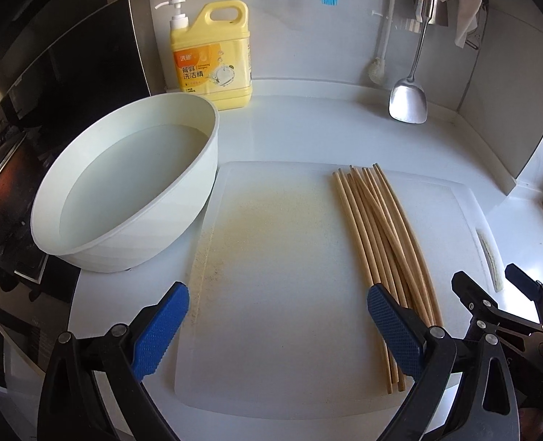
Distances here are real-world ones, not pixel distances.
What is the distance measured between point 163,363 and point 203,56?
1.389 feet

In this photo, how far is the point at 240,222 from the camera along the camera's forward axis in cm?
22.4

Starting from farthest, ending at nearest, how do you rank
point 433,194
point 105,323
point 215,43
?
point 215,43 → point 433,194 → point 105,323

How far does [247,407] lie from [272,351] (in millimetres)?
54

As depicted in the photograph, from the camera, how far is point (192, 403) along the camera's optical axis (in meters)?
0.13

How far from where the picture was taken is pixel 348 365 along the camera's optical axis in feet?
0.47

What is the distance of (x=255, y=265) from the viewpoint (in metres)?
0.20

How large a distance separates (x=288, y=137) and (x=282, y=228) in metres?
0.17

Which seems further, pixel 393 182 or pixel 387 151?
pixel 387 151

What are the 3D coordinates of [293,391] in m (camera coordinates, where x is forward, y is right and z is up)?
(0.134, 0.016, -0.131)

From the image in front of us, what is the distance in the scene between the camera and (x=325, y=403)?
0.13 metres

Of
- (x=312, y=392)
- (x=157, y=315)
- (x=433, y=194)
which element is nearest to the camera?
(x=157, y=315)

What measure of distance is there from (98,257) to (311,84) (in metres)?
0.47

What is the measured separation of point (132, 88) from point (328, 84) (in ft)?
1.34

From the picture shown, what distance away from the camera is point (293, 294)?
0.18 m

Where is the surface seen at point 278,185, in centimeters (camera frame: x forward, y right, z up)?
(25.3, 0.8, 3.9)

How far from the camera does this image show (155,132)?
314mm

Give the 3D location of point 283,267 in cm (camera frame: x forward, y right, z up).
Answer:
(19.5, 1.1, -4.2)

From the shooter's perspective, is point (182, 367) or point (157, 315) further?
point (182, 367)

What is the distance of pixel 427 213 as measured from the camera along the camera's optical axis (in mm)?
226

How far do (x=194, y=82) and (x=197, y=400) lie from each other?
446 millimetres

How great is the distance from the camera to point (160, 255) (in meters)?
0.21

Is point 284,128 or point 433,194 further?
point 284,128
